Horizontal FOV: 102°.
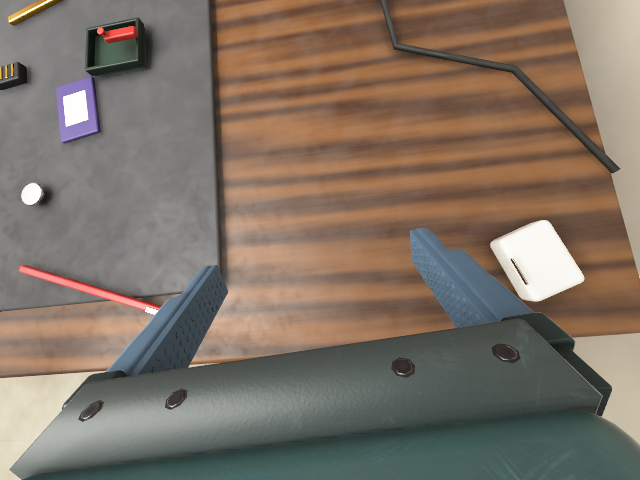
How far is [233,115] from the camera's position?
0.45 meters

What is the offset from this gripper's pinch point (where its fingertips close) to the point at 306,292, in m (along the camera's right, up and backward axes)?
(-0.017, -0.066, -0.241)

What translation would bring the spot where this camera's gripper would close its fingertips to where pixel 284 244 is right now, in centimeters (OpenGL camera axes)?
(-5.2, 0.6, -25.5)

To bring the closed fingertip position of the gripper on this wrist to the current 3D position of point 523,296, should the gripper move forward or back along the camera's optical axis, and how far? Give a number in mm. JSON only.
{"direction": "forward", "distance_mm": 194}

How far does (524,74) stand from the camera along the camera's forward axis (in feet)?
1.29

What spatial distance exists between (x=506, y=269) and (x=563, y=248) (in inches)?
2.63

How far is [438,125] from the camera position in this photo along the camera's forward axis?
1.330 feet

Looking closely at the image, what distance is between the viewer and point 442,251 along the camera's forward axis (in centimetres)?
11.5

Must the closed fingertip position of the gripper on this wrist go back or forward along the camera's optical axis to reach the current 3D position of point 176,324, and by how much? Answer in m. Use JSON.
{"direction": "back", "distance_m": 0.044}

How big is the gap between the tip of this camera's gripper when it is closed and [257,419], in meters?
0.10

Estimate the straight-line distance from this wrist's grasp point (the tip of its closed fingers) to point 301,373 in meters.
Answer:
0.10

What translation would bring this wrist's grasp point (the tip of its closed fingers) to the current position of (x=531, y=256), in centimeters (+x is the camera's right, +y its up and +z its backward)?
(27.3, -0.8, -18.1)

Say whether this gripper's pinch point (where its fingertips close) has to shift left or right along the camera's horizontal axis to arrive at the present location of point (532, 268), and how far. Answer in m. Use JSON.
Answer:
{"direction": "right", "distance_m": 0.273}

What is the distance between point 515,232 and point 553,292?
8.4cm

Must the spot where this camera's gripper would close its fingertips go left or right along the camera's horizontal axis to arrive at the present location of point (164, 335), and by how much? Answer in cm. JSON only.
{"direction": "left", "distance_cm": 5.7}

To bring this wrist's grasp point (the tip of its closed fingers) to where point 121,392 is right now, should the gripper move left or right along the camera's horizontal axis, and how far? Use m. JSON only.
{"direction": "left", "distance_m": 0.045}

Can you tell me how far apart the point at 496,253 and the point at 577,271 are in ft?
0.29

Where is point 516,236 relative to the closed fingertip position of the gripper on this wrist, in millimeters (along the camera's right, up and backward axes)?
(258, 18, -187)

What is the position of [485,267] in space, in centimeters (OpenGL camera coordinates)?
(23.4, -3.9, -37.0)

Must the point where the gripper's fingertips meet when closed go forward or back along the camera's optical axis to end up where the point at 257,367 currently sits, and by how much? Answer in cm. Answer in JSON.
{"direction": "back", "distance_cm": 9.0}
